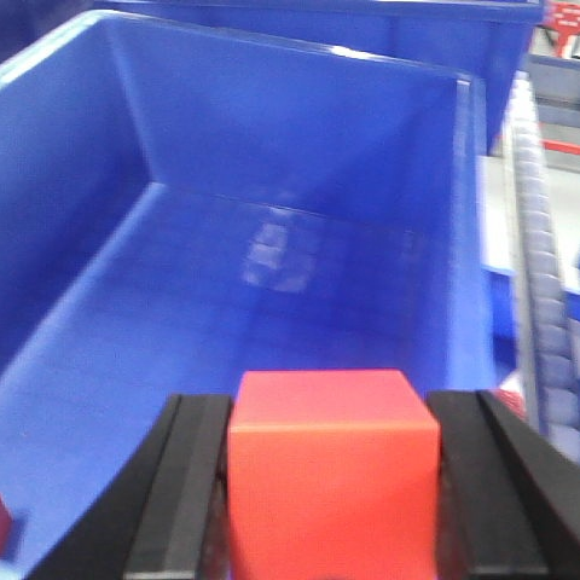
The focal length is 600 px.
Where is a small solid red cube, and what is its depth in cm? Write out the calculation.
Pixel: (335, 447)
Endpoints: (228, 474), (436, 474)
Size in pixels = 436 - 228 = 208 px
Physical size ≈ 3.3 cm
Depth = focal length · physical size / size in pixels = 600 · 3.3 / 208 = 9.5 cm
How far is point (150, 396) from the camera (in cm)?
43.6
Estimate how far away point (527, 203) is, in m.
0.701
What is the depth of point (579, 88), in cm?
100.6
